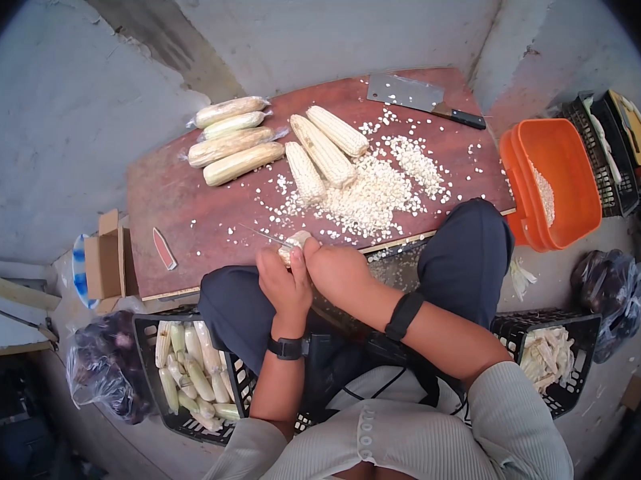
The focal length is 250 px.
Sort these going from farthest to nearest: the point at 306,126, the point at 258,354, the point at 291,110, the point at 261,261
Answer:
the point at 291,110
the point at 306,126
the point at 258,354
the point at 261,261

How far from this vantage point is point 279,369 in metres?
0.35

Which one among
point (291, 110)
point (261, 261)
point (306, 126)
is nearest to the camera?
point (261, 261)

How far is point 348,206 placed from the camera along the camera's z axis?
0.46m

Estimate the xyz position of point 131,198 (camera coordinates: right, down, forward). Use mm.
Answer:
(-529, -118, 532)

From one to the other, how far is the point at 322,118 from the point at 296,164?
11.1 cm

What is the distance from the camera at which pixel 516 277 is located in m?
0.66

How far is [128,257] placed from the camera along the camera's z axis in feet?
2.13

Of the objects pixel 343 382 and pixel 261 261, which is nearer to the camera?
pixel 261 261

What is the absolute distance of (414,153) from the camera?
1.524 ft

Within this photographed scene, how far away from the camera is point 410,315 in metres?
0.28

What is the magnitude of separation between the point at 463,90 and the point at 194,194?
71.1 cm

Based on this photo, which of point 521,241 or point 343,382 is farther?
point 521,241

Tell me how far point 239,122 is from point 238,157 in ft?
0.30

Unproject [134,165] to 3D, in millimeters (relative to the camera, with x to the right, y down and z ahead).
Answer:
(-546, -221, 543)

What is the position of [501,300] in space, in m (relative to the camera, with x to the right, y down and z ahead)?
(0.657, 0.216, 0.688)

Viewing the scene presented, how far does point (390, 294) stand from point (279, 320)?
17.7cm

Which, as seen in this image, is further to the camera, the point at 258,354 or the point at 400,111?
the point at 400,111

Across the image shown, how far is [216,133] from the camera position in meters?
0.48

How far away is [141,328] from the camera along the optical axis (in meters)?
0.60

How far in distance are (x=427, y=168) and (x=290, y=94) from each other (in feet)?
1.18

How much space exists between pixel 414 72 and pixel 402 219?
15.29 inches

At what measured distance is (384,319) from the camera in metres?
0.30
